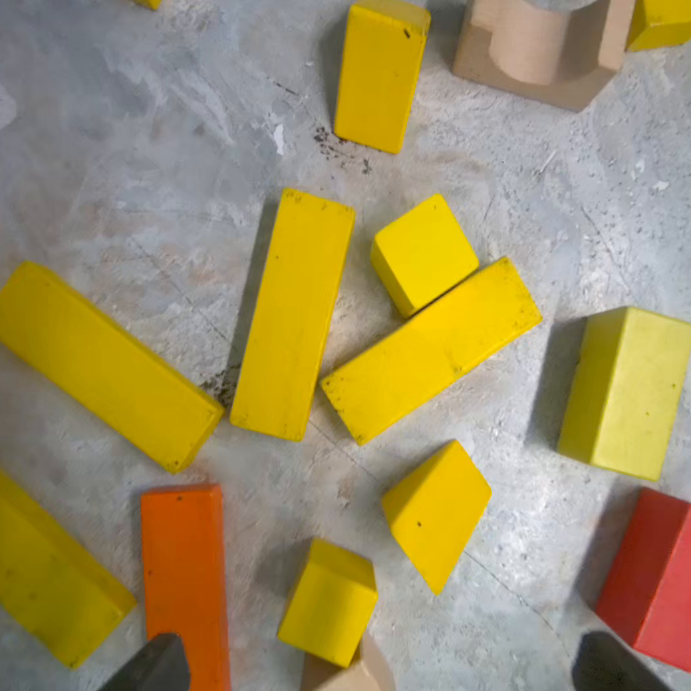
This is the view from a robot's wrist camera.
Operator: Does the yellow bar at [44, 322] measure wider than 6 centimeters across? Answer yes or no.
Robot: no
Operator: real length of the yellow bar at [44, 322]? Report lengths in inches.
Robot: 3.6 inches.
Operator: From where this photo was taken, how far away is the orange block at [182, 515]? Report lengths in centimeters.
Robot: It's 17.7 centimeters away.
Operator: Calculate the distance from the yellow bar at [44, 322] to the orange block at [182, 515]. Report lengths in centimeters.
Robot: That's roughly 8.7 centimeters.
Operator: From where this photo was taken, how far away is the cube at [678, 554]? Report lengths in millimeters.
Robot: 175 millimeters or so.
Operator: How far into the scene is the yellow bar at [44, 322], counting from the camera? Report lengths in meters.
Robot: Somewhere near 0.170 meters.
